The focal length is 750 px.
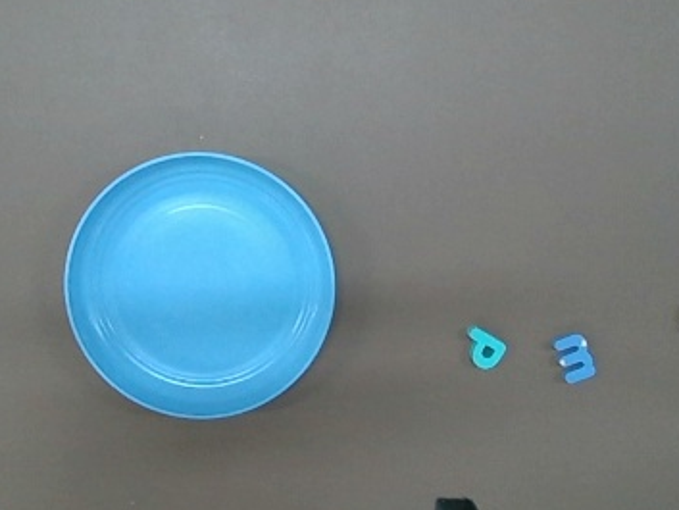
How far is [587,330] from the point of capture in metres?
0.596

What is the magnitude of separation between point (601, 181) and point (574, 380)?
0.153m

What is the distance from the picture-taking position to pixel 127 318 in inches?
21.79

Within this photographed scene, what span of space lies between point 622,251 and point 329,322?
0.759 ft

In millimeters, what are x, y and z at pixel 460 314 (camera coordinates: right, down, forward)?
(91, 45, 584)

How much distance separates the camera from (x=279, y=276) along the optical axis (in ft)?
1.838

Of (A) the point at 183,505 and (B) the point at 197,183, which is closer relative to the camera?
(B) the point at 197,183

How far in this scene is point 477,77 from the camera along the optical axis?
1.841 feet

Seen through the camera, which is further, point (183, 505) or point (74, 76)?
point (183, 505)

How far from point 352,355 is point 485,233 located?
5.37 inches

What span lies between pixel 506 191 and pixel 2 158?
1.245 feet

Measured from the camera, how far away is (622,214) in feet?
1.922

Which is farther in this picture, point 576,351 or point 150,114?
point 576,351

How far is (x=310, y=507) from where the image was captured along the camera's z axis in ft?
1.948

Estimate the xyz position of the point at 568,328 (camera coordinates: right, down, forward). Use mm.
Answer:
(174, 56, 594)

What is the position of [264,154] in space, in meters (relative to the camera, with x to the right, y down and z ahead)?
(-0.057, -0.075, 0.553)

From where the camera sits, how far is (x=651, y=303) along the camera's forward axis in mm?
598

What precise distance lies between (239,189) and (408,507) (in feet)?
0.930

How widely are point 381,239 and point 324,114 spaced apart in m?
0.103

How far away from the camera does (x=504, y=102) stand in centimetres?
56.5

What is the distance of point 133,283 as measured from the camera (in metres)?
0.551
